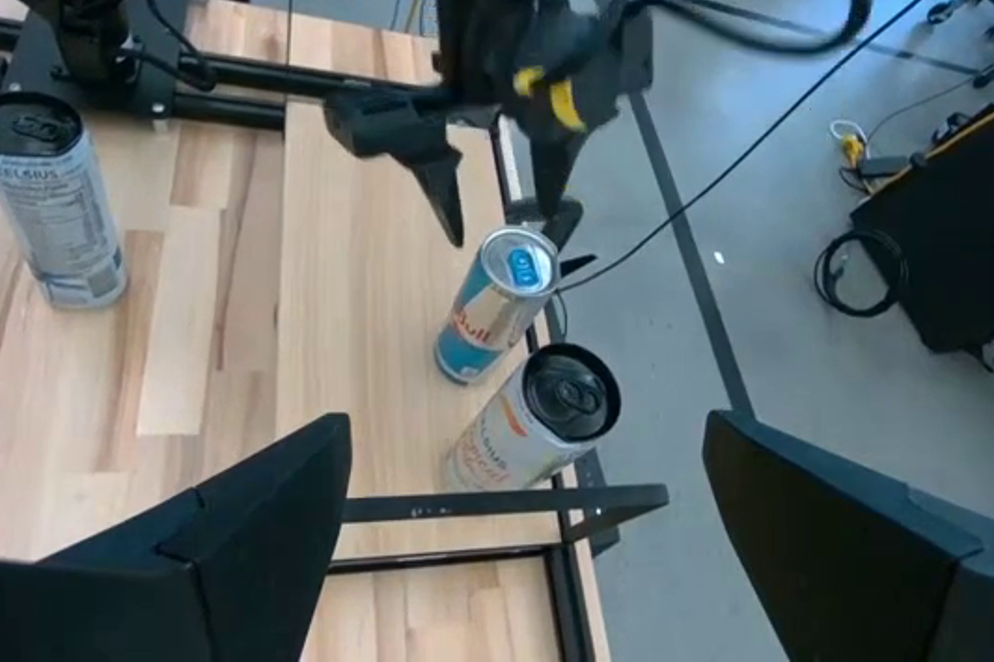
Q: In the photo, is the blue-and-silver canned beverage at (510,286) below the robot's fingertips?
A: No.
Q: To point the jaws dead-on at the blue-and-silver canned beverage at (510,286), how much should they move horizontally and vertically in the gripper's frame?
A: Right: 0.7 cm / down: 4.6 cm.
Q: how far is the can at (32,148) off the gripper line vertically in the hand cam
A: Up: 3.3 cm.
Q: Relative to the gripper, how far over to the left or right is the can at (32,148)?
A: Left: 25.8 cm.
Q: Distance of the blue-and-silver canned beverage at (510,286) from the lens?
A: Around 35.7 cm.
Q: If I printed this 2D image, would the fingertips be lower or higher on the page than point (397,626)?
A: Higher.
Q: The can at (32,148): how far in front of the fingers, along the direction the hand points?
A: Around 25.0 cm.
